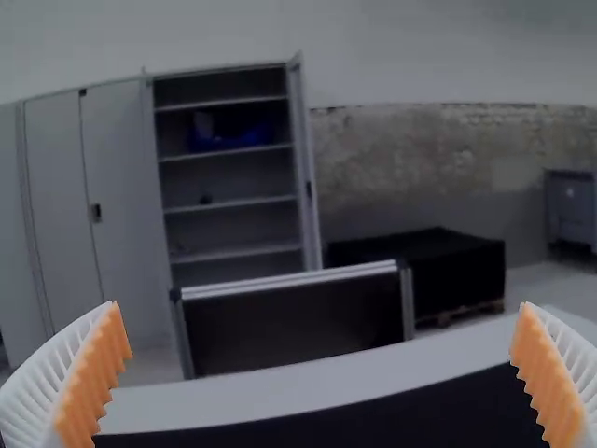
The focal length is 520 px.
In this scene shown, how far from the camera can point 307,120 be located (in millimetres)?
3089

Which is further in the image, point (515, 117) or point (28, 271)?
point (515, 117)

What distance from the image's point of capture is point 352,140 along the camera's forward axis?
3.967 metres

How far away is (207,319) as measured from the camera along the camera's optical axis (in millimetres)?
1592

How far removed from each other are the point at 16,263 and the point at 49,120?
1.002 meters

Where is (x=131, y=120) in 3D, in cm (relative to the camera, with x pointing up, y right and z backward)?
(73.8, -127.4, -309.7)

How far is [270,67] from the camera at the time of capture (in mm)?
3405

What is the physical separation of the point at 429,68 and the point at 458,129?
1.881 feet

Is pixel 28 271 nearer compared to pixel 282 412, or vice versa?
pixel 282 412

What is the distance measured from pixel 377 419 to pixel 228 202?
2960 mm

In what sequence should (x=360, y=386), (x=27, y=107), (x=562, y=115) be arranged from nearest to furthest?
(x=360, y=386), (x=27, y=107), (x=562, y=115)

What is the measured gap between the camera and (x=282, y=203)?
12.399 ft

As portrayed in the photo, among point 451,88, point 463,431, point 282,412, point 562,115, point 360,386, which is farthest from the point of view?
point 562,115

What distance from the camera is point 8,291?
2.761 m

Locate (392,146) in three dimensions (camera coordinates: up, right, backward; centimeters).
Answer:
(69.5, 53.2, -404.4)

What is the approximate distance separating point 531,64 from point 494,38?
0.452 metres

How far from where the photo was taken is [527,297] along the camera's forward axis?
144.14 inches

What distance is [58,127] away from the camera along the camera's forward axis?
9.797 ft

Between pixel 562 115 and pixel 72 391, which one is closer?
pixel 72 391

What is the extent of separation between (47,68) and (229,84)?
1.448 meters

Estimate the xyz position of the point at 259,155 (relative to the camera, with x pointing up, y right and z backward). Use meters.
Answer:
(0.561, -0.476, -3.667)

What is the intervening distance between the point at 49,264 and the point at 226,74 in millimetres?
1845

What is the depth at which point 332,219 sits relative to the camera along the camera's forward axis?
4033 mm
